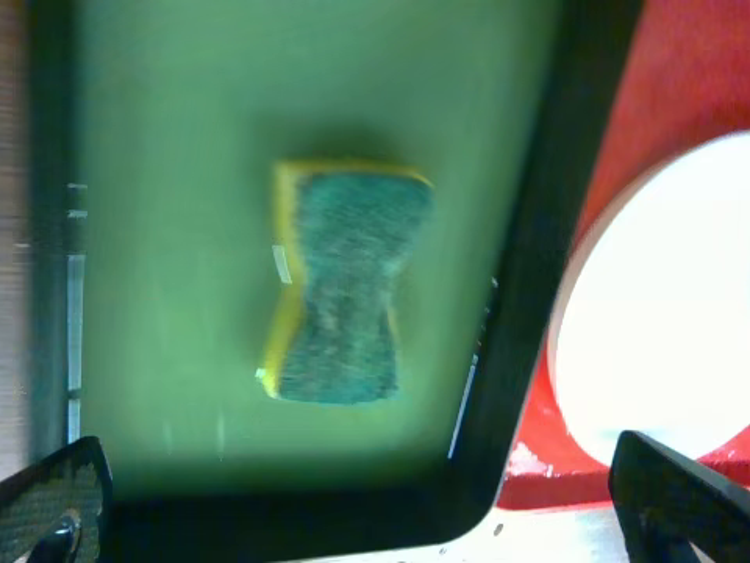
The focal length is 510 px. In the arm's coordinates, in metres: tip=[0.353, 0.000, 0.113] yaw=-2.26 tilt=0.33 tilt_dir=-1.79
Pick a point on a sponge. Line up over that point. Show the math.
Sponge: at (353, 205)
Going straight down, the gripper lands at: (275, 277)
Offset right in the image ≈ 0.026 m
Offset up in the image ≈ 0.032 m
Image right, in the arm's axes = (cos(yaw), sin(yaw)) = (cos(-2.26), sin(-2.26)) = (-0.636, -0.772)
Image up, in the arm's axes = (-sin(yaw), cos(yaw)) = (0.772, -0.636)
Move = offset right * image right + offset up * image up = 0.026 * (-0.636, -0.772) + 0.032 * (0.772, -0.636) = (0.008, -0.040) m
New position = tip + move = (0.353, 0.000) + (0.008, -0.040) = (0.361, -0.040) m
Distance to move = sqrt(0.008^2 + (-0.040)^2) = 0.041 m
Lined up already (within 0.02 m)? 0.041 >= 0.02, so no
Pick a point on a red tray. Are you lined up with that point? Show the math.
Red tray: at (739, 64)
Going straight down, the gripper lands at: (275, 277)
Offset right in the image ≈ 0.228 m
Offset up in the image ≈ 0.090 m
Image right, in the arm's axes = (cos(yaw), sin(yaw)) = (cos(-2.26), sin(-2.26)) = (-0.636, -0.772)
Image up, in the arm's axes = (-sin(yaw), cos(yaw)) = (0.772, -0.636)
Move = offset right * image right + offset up * image up = 0.228 * (-0.636, -0.772) + 0.090 * (0.772, -0.636) = (-0.076, -0.233) m
New position = tip + move = (0.353, 0.000) + (-0.076, -0.233) = (0.277, -0.233) m
Distance to move = sqrt((-0.076)^2 + (-0.233)^2) = 0.245 m
Lined up (within 0.02 m)? 0.245 >= 0.02, so no
